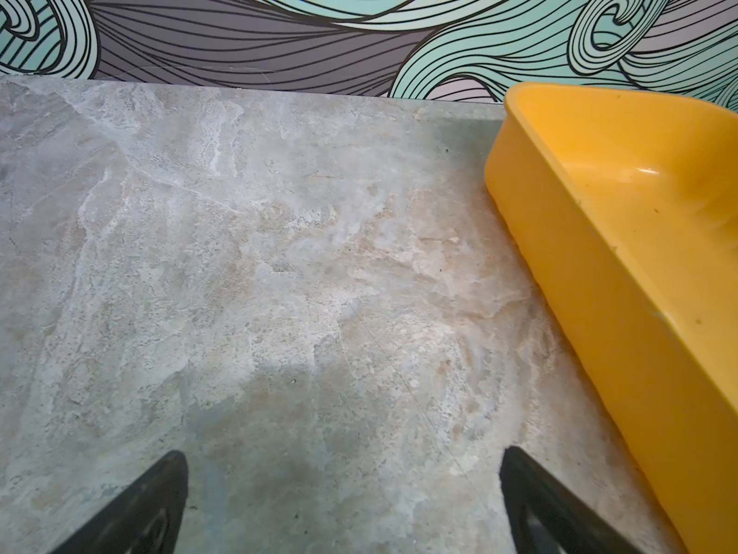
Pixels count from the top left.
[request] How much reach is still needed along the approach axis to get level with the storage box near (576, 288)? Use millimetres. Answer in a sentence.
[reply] Counting only the direction the gripper points, the storage box near (576, 288) is ahead of the jaw tips by 102 millimetres.
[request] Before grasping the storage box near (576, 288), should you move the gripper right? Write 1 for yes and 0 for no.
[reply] 1
